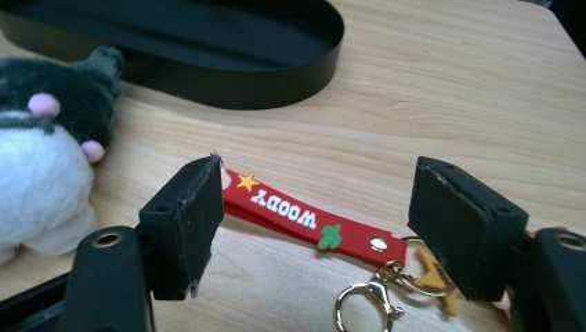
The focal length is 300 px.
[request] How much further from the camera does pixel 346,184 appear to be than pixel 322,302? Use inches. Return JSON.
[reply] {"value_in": 1.7}
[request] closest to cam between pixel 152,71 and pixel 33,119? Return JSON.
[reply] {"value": "pixel 33,119"}
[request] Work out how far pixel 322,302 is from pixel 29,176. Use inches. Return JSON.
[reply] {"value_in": 4.6}
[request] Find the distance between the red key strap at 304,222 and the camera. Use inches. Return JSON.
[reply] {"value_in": 5.6}
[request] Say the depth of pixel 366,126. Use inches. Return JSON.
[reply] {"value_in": 7.9}
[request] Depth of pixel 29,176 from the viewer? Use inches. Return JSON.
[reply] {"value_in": 4.0}
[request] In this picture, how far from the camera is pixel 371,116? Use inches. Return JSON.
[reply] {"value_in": 8.2}
